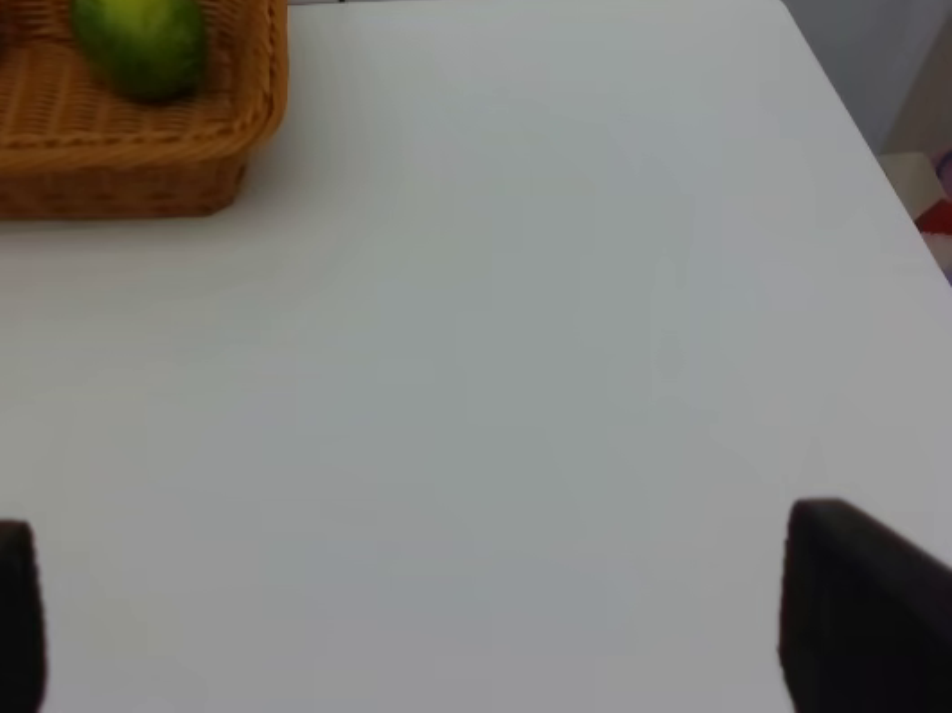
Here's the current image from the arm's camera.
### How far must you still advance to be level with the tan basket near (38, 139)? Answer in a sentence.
For the fingertips to be even with the tan basket near (38, 139), the arm must advance 36.9 centimetres.

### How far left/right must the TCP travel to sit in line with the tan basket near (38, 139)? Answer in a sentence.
The off-center distance of the tan basket near (38, 139) from the gripper centerline is 15.1 centimetres left.

